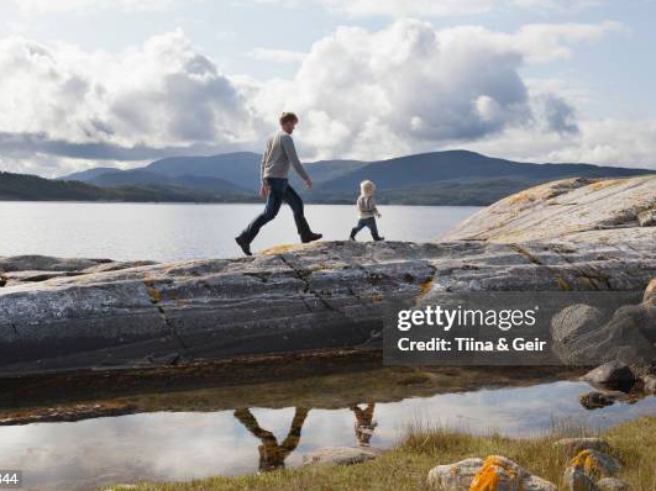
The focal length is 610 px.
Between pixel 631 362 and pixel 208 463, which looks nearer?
pixel 208 463

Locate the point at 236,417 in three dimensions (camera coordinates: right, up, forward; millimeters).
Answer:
(-1645, -3101, 10989)

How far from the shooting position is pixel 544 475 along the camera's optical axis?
767cm

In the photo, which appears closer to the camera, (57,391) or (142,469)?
(142,469)

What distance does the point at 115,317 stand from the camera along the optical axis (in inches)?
556

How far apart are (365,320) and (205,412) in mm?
5667

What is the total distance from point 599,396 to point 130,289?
10620mm

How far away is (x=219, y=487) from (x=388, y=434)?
3518 mm

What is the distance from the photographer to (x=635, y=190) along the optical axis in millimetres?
25348

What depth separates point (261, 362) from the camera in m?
14.6

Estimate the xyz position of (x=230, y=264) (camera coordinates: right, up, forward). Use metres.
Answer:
(-2.60, -0.51, 16.28)

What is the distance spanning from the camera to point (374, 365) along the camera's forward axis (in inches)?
578

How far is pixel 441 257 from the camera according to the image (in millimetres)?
17997

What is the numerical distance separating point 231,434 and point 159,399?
2.53 m

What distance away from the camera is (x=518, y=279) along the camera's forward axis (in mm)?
17039

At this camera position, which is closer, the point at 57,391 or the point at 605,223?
the point at 57,391

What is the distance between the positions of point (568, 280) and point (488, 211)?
13.2 meters

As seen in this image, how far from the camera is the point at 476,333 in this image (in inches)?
655

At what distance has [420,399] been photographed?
12.3 m

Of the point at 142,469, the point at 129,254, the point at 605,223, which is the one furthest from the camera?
the point at 129,254

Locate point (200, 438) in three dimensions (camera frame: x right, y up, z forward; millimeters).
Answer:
(-2070, -3145, 9925)

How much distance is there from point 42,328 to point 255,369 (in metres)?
4.83

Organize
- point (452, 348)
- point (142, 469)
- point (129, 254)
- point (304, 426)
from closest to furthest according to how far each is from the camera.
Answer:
point (142, 469)
point (304, 426)
point (452, 348)
point (129, 254)
